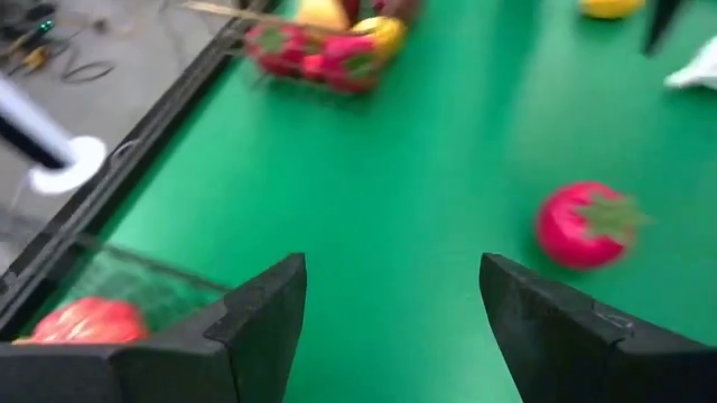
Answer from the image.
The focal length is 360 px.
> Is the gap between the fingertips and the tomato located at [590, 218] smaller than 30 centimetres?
yep
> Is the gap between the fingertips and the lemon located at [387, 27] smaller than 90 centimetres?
yep
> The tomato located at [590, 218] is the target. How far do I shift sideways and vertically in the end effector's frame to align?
16.0 centimetres to the right, 4.6 centimetres down
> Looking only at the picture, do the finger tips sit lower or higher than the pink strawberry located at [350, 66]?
lower
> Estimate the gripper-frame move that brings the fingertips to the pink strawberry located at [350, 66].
2.4 centimetres to the left, 6.3 centimetres up, 33.4 centimetres forward
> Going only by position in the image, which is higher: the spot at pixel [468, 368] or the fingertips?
the fingertips
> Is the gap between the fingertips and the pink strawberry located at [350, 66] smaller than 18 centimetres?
nope
